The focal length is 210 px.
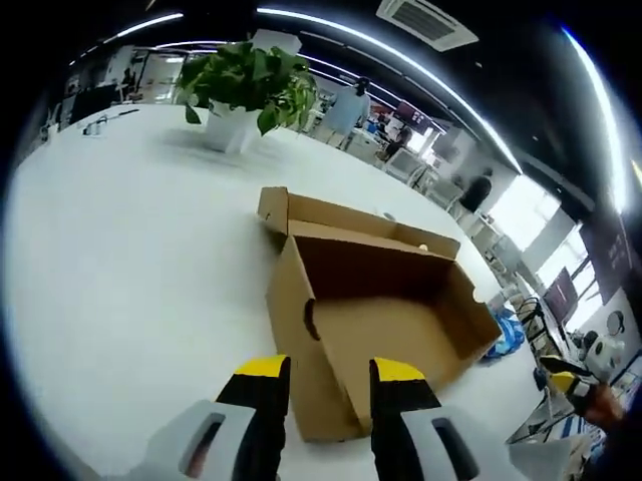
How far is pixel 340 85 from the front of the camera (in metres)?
4.315

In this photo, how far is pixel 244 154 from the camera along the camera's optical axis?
1.485ft

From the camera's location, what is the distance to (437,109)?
381.7cm

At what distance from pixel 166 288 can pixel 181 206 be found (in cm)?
14.4

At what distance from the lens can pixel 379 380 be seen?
81 millimetres

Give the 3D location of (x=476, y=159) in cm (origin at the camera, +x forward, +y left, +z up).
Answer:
(393.9, -371.3, 257.1)

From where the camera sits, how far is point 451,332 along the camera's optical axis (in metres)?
0.299

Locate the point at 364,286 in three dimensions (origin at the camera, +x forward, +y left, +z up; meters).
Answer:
(0.276, -0.045, -0.033)

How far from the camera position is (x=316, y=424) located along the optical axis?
108mm

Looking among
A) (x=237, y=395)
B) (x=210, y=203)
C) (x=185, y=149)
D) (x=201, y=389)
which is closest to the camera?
(x=237, y=395)

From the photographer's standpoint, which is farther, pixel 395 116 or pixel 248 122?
pixel 395 116

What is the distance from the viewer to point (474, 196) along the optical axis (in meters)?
2.595

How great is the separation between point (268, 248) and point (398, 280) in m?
0.188

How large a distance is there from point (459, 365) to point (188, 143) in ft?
2.440

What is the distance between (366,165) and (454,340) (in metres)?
0.864

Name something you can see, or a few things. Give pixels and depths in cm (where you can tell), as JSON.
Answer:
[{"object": "potted plant", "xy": [246, 85]}, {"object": "brown cardboard shoe box", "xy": [381, 321], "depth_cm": 26.6}, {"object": "white table", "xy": [130, 261]}]

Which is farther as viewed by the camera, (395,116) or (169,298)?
(395,116)

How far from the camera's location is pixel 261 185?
378 mm
